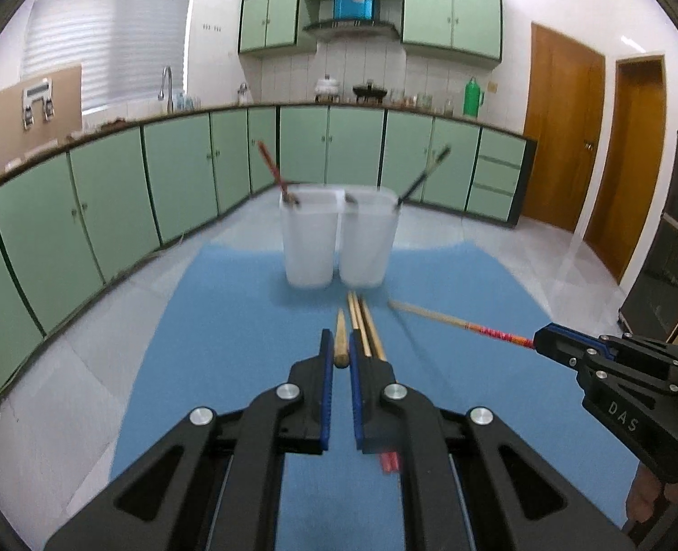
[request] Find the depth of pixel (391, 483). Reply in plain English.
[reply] Relative to the camera, pixel (391, 483) sits at a depth of 17.0cm.
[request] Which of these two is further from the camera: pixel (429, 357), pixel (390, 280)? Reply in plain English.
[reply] Comparing pixel (390, 280) and pixel (429, 357), the more distant object is pixel (390, 280).
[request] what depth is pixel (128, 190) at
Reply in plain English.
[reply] The camera sees pixel (128, 190) at a depth of 101.4cm.
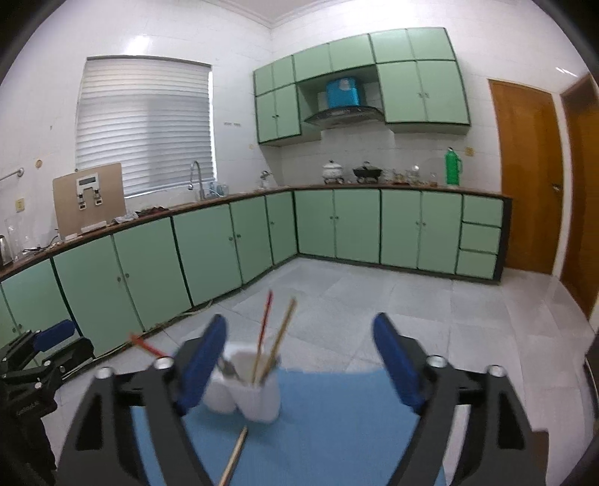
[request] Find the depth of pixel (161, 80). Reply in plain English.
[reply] Relative to the camera, pixel (161, 80) sits at a depth of 135.4cm.
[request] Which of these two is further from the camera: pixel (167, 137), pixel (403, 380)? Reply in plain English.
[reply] Comparing pixel (403, 380) and pixel (167, 137), the more distant object is pixel (167, 137).
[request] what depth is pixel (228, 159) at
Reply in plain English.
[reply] The camera sees pixel (228, 159) at a depth of 221.0cm.
